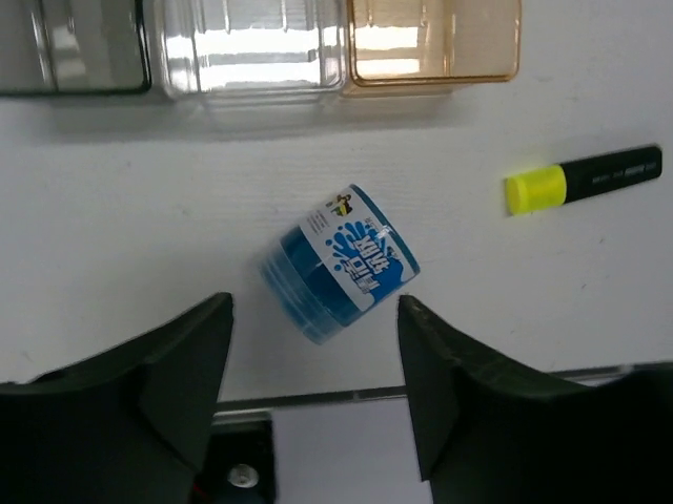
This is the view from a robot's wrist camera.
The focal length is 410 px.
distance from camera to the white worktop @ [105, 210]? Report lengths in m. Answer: 0.249 m.
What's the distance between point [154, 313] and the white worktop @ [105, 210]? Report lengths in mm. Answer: 71 mm.
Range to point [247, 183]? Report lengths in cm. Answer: 25.5 cm.
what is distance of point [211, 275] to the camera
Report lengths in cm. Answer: 26.6 cm.
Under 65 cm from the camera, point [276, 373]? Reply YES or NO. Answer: YES.
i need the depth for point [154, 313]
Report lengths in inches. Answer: 10.6 in.
